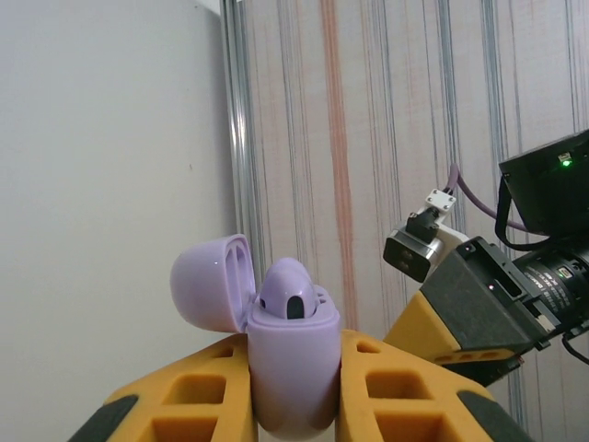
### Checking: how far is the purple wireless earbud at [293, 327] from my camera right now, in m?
0.070 m.

